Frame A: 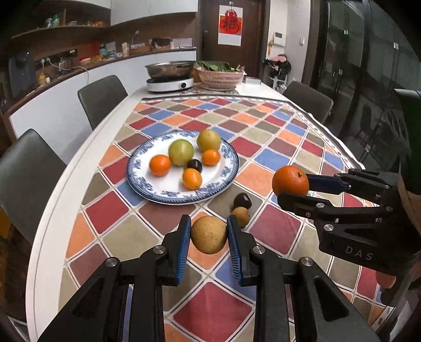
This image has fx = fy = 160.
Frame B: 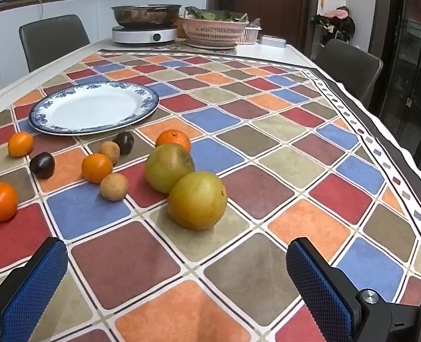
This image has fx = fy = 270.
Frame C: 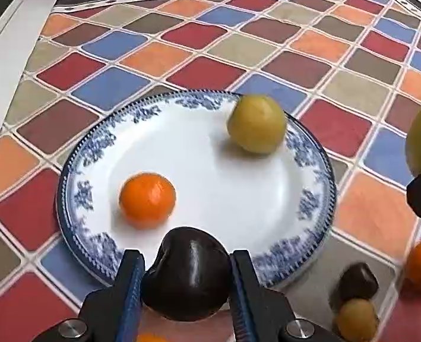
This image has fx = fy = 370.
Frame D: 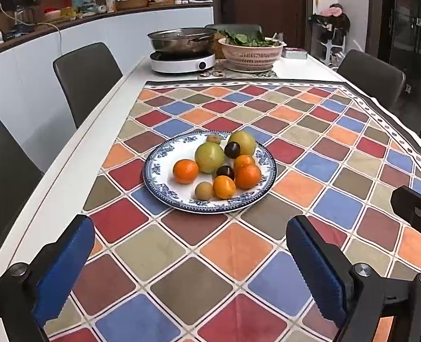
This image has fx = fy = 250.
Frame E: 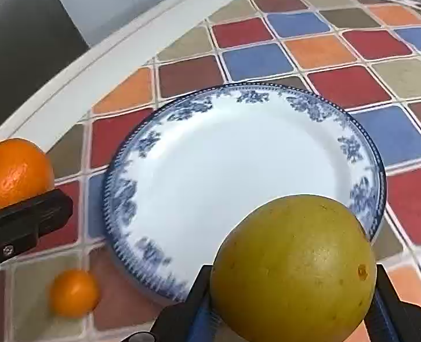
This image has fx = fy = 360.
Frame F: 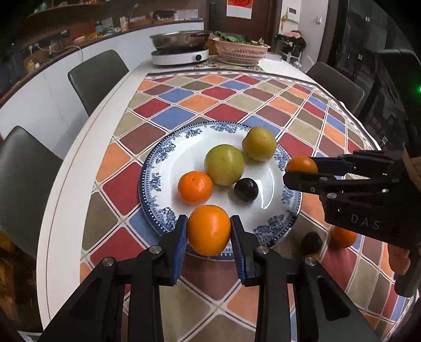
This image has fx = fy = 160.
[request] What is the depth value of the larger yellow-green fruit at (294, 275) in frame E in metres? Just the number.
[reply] 0.080
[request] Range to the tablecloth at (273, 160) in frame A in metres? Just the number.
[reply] 0.335
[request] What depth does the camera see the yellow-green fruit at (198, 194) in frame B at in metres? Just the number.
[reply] 0.204
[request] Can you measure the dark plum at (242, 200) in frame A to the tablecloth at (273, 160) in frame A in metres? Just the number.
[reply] 0.157
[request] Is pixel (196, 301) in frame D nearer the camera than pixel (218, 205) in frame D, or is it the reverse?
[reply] pixel (196, 301) in frame D
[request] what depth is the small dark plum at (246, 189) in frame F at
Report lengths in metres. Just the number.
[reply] 0.181
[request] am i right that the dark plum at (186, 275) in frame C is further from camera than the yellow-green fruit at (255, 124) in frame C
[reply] No.
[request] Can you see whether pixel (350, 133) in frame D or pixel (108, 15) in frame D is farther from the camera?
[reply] pixel (108, 15) in frame D
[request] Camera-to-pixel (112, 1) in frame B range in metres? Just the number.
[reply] 1.684
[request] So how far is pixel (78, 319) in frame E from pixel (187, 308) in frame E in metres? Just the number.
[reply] 0.173
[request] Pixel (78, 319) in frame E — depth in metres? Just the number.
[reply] 0.225
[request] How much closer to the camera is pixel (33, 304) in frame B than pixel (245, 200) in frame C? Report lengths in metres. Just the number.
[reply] 0.210
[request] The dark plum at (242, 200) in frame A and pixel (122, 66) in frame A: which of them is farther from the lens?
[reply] pixel (122, 66) in frame A
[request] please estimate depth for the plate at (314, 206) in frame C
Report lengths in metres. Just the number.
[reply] 0.263
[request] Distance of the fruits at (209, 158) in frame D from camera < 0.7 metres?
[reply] Yes.
